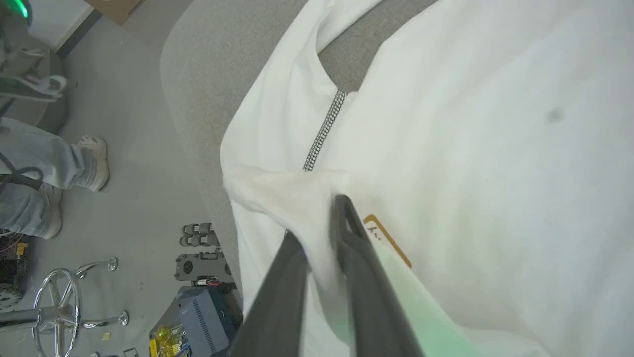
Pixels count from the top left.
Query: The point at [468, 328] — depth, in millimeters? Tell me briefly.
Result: 127 mm or so.
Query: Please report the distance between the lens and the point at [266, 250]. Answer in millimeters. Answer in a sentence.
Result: The depth is 193 mm.
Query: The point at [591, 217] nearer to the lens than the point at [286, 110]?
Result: yep
